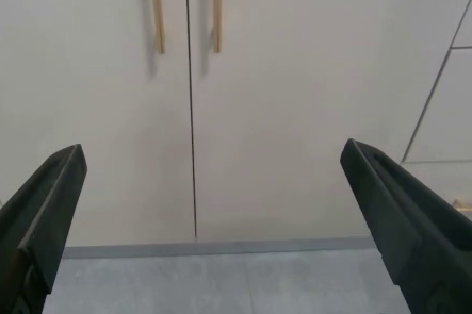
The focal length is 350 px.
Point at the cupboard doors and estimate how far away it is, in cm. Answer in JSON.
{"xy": [276, 102], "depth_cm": 58.9}
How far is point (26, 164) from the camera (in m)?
0.660
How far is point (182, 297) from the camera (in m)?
0.817
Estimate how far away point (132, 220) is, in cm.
76.5
